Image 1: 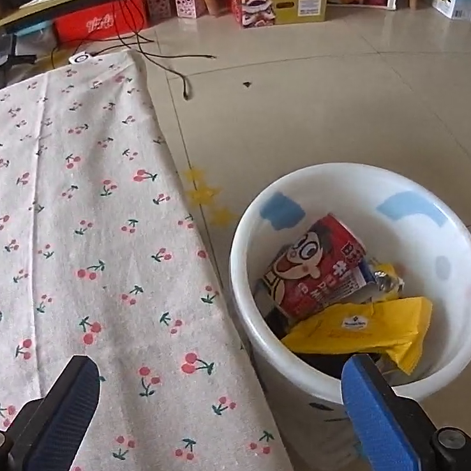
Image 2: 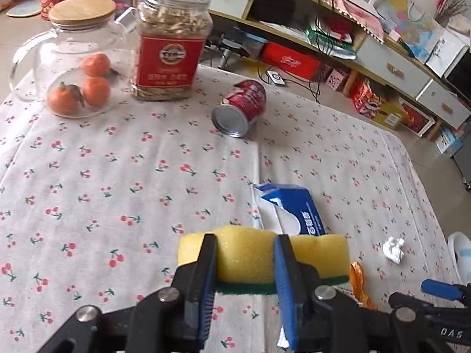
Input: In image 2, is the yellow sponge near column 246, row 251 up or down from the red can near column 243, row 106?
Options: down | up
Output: down
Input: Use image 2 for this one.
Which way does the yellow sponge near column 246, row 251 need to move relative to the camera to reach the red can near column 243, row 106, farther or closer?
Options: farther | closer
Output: farther
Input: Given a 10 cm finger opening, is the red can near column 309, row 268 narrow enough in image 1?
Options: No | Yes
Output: Yes
